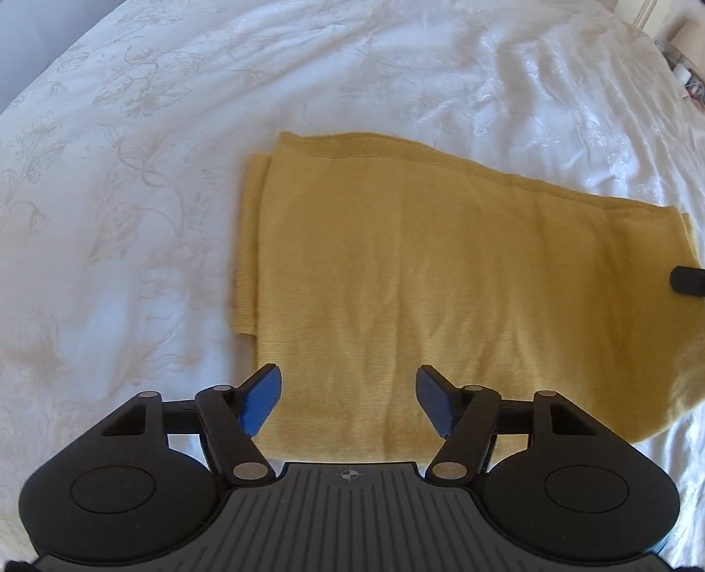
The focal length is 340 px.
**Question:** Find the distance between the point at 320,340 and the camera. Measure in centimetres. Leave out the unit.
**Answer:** 21.3

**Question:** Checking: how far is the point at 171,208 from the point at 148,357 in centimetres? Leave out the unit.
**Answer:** 11.8

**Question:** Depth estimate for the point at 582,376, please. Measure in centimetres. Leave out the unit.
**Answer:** 21.4

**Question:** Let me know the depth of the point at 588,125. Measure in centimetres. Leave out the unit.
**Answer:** 33.1

